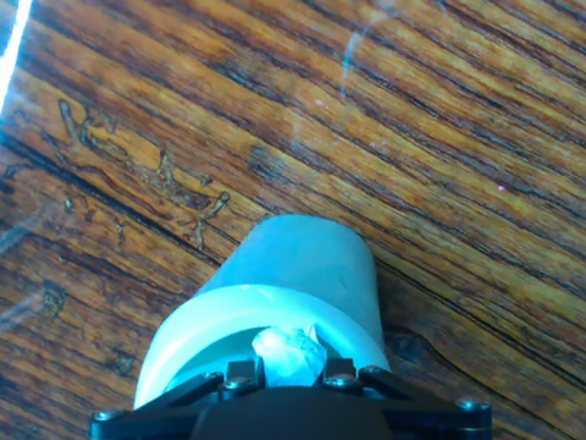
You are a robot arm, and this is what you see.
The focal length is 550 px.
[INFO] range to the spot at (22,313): 46.1 cm
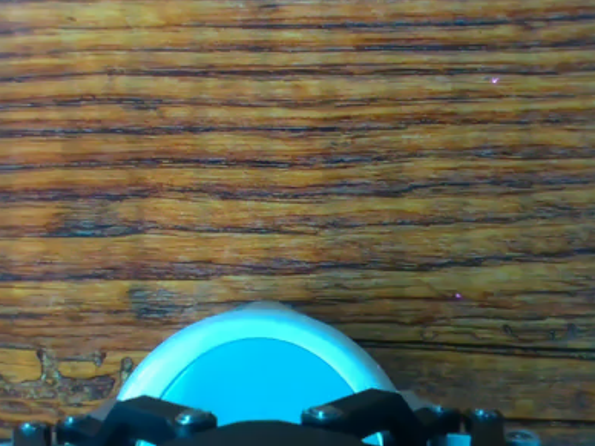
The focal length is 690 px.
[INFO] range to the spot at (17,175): 41.5 cm
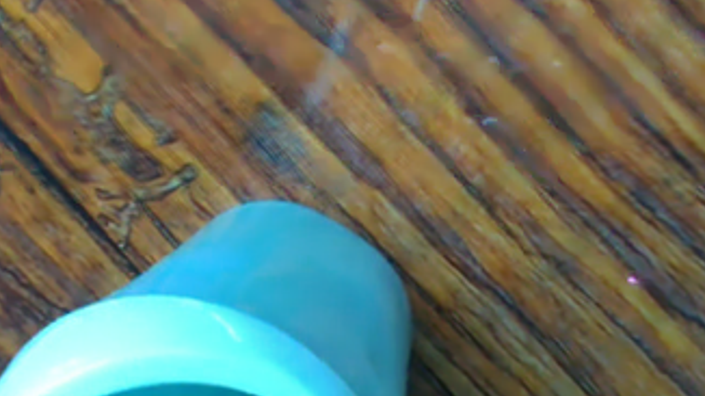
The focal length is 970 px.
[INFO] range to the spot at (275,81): 37.8 cm
